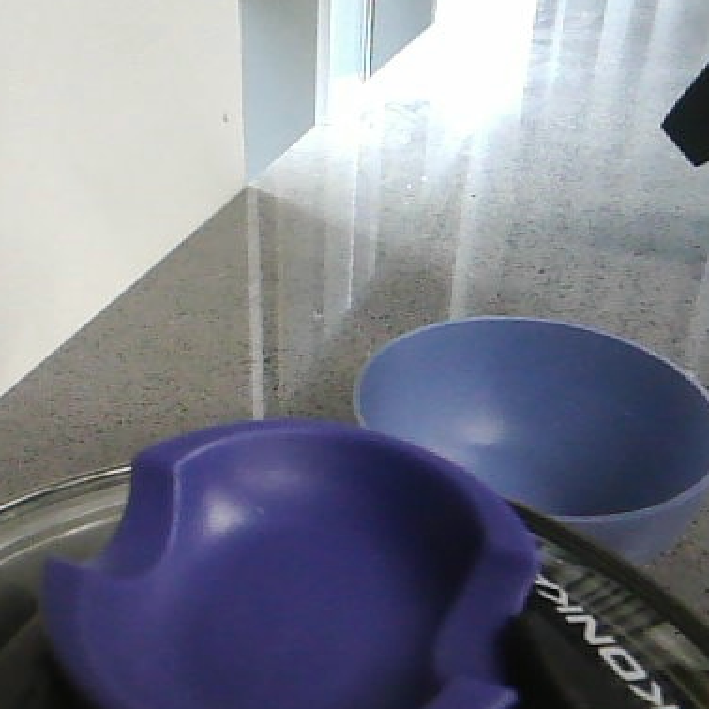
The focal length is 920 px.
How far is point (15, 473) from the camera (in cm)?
43.6
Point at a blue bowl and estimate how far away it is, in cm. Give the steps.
Location: (301, 595)
Edge pixels: (49, 563), (497, 638)
Span in pixels = √((497 - 49)² + (638 - 563)²) = 454 px
True span ≈ 5.5 cm
Depth = focal length × true span / span in pixels = 920 × 5.5 / 454 = 11.1 cm
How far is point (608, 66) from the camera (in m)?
1.050
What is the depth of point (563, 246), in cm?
66.1
